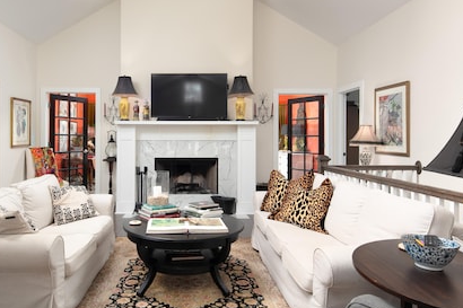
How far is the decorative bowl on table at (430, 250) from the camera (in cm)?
156.8
